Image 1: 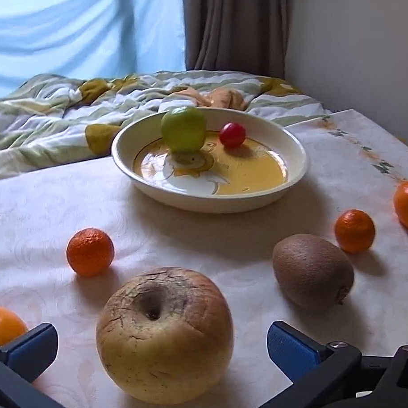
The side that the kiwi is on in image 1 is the right.
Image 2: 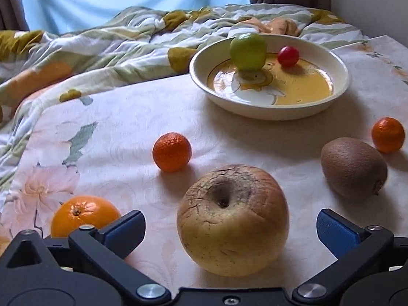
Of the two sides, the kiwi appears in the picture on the right.
